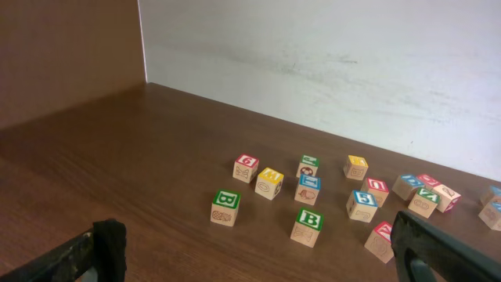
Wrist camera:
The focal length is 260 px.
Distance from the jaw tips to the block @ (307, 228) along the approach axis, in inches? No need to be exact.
6
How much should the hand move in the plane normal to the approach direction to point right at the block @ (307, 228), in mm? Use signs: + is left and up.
[-66, -151]
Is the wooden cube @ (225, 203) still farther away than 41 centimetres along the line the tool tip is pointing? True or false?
false
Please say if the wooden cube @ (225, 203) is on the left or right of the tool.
left
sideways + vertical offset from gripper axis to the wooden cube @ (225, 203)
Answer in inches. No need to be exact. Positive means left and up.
[1, -5]
